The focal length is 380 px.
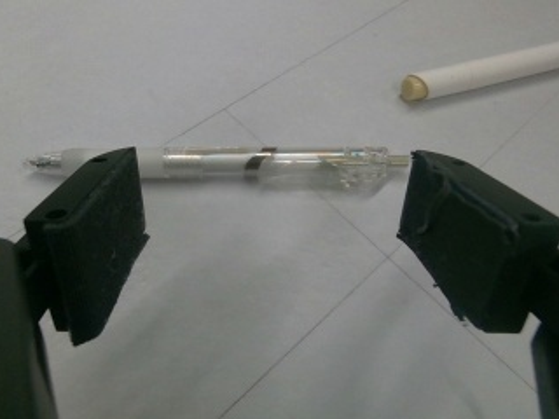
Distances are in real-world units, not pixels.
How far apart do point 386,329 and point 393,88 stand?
0.114m

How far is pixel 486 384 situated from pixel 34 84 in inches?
8.39

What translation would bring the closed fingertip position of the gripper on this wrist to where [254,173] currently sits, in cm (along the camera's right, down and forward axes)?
(-0.6, -0.9, 4.0)

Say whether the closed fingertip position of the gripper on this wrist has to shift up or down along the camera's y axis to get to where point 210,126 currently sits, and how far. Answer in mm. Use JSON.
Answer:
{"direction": "up", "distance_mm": 31}

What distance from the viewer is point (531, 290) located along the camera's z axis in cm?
7.8

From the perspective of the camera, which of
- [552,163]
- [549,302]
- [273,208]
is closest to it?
[549,302]

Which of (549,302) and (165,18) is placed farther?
(165,18)

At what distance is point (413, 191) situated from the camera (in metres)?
0.104

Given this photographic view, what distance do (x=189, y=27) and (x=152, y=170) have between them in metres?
0.096

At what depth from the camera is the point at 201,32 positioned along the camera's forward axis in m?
0.193

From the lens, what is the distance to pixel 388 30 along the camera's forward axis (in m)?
0.205

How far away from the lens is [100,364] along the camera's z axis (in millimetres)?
111

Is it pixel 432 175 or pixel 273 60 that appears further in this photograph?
pixel 273 60

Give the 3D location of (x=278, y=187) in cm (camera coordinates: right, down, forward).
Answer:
(-0.1, -0.9, 15.0)

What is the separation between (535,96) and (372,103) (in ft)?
0.257

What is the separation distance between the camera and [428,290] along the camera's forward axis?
134 millimetres

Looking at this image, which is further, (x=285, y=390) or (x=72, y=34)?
(x=72, y=34)

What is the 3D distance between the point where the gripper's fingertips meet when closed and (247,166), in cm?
4.1

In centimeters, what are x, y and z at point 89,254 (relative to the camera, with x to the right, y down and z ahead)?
(-3.9, 0.9, 7.4)

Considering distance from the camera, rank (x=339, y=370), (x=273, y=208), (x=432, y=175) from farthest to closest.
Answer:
(x=273, y=208) → (x=339, y=370) → (x=432, y=175)

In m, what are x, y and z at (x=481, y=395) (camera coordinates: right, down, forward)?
(0.060, 0.056, 0.118)

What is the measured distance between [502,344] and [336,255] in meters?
0.059

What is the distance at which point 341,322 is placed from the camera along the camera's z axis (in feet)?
0.412

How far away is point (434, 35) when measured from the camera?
206 mm

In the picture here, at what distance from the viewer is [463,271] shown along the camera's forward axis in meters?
0.087

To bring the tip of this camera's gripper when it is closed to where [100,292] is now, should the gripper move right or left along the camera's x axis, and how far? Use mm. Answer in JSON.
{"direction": "left", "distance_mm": 35}

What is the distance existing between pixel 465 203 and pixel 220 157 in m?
0.090
